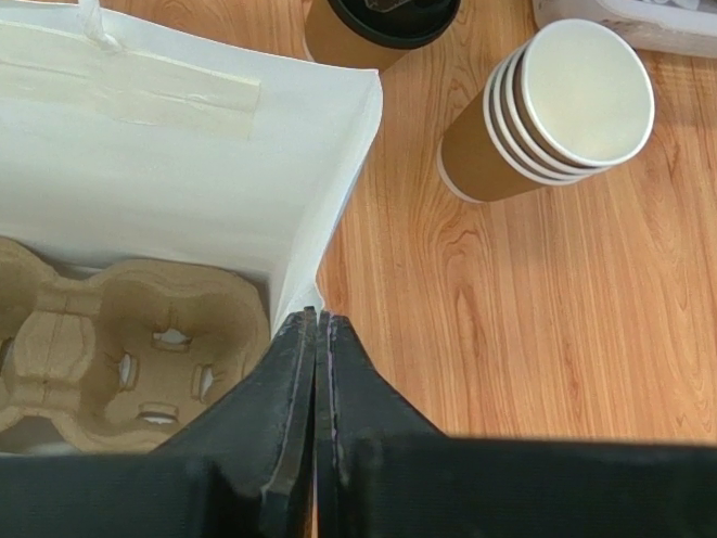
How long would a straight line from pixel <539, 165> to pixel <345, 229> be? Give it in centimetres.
13.6 cm
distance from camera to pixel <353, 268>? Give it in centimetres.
47.2 cm
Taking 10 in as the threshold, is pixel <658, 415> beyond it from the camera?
yes
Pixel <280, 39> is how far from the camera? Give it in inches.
19.0 in
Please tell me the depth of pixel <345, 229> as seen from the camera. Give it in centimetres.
47.6 cm
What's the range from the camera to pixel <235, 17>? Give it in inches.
18.7 in
